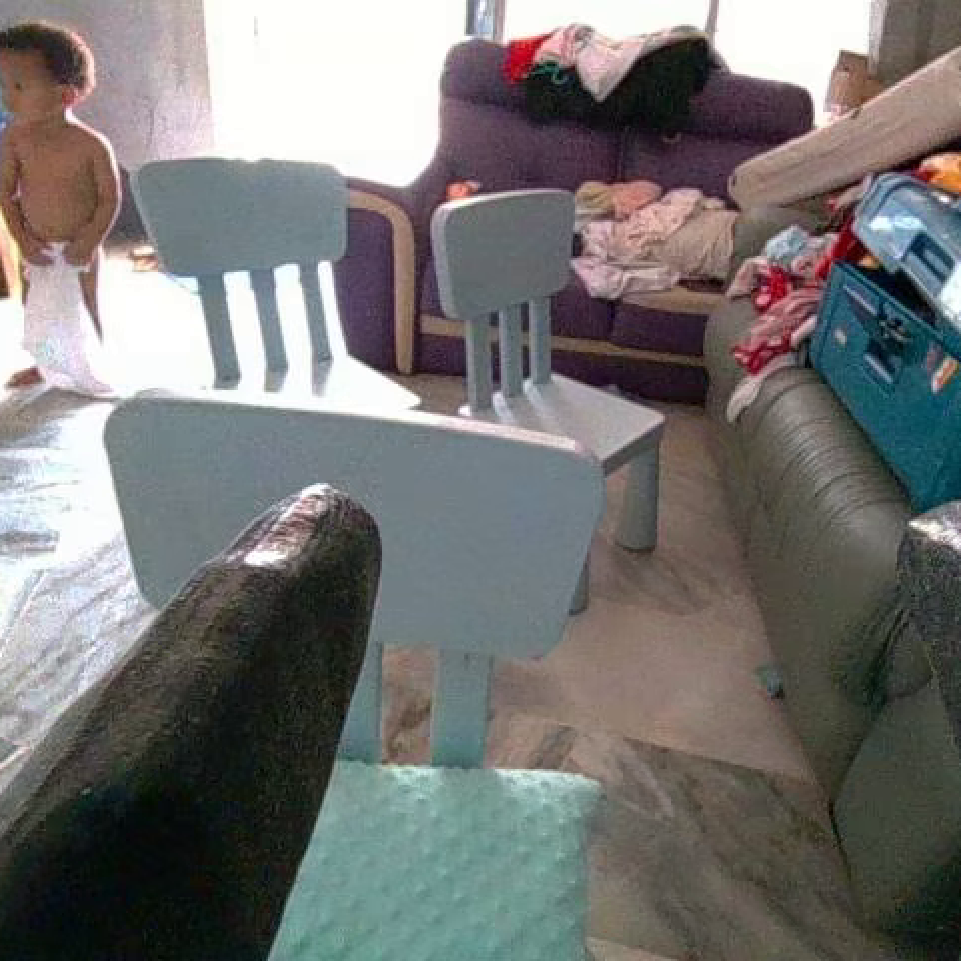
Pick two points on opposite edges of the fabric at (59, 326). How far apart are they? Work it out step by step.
Actual size ~ 24.7 cm
Edge pixels: (46, 266), (74, 391)
Size in the image = sqrt((74 - 46)**2 + (391 - 266)**2) = 128 px
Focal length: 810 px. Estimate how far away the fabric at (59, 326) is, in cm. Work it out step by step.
Depth = focal length * actual size / size in the image = 810 * 24.7 / 128 = 156.3 cm
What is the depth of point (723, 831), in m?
0.982
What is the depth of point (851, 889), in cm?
92.9
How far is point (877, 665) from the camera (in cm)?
83.1
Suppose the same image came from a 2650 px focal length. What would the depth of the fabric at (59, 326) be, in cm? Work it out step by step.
Depth = focal length * actual size / size in the image = 2650 * 24.7 / 128 = 511.4 cm
